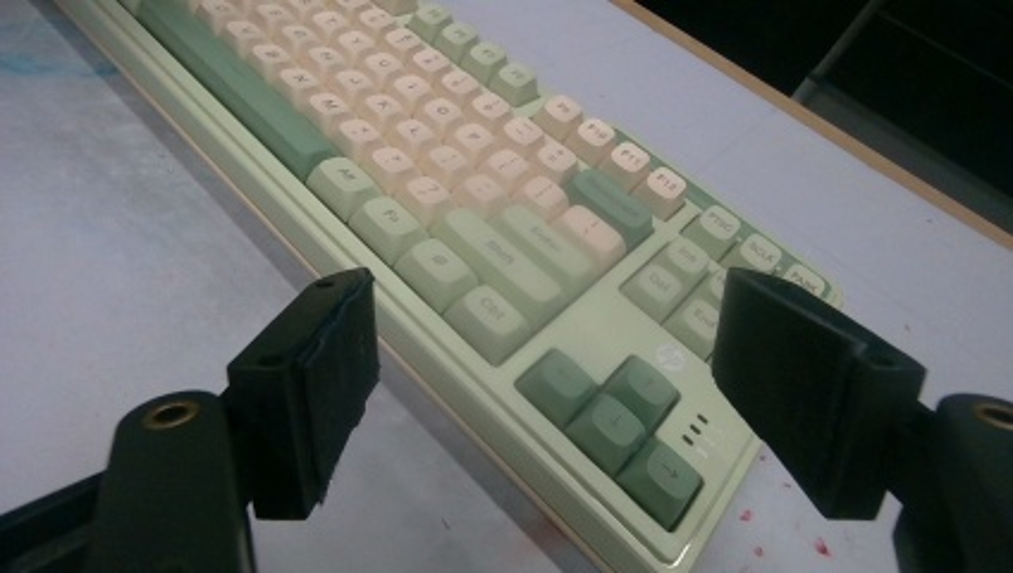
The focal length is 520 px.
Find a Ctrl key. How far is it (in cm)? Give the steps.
Pixel: (483, 316)
Edges: (462, 296), (515, 348)
Span in pixels = √((515 - 462)² + (348 - 296)²) = 74 px
Real span ≈ 2.2 cm
Depth = focal length × real span / span in pixels = 520 × 2.2 / 74 = 15.5 cm
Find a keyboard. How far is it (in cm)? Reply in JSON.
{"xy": [426, 168], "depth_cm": 19.6}
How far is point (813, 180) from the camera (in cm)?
34.3
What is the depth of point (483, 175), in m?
0.20
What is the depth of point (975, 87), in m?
1.23
